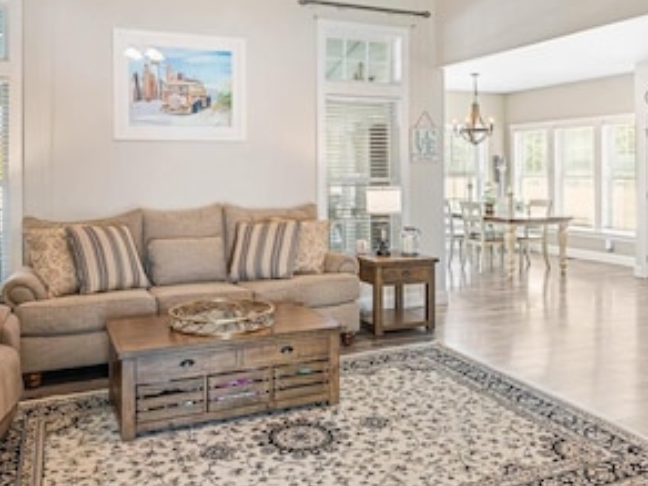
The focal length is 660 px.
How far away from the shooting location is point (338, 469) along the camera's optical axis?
10.1 feet

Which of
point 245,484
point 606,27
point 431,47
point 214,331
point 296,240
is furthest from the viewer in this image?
point 431,47

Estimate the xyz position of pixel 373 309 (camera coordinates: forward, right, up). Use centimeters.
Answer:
(533, 39, -49)

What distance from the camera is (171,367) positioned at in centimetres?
348

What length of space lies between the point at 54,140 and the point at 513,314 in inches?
160

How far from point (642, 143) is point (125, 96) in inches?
236

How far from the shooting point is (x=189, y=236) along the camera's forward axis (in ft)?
16.7

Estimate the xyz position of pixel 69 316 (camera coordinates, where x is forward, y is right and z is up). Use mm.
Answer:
(4174, -1538, -415)

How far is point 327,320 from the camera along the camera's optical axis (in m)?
3.94

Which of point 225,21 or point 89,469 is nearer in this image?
point 89,469

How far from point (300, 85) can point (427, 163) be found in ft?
4.76

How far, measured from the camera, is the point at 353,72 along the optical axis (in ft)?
19.3

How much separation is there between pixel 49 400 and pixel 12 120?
2.01 m

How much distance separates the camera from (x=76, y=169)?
4.94 metres

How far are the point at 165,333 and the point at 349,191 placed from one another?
270 centimetres

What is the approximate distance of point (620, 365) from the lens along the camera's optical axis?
14.8 ft

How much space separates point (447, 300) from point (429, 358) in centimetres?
185

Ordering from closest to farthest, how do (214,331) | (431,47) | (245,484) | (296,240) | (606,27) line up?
(245,484), (214,331), (606,27), (296,240), (431,47)

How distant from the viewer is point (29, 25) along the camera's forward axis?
466 cm

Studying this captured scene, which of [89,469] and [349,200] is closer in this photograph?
[89,469]

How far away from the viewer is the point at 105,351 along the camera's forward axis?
14.1ft

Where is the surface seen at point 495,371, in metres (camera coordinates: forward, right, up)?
(4.34, 1.09, -0.78)

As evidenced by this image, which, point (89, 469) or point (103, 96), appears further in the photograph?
point (103, 96)
